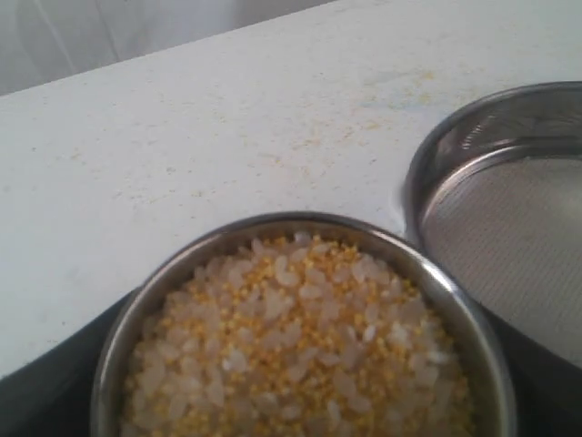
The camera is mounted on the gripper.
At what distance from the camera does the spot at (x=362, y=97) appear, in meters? 0.363
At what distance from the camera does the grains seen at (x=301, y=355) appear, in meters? 0.077
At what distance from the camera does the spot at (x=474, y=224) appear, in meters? 0.247
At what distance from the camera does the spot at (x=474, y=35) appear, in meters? 0.419
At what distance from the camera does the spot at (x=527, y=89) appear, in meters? 0.250
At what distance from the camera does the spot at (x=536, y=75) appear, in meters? 0.361
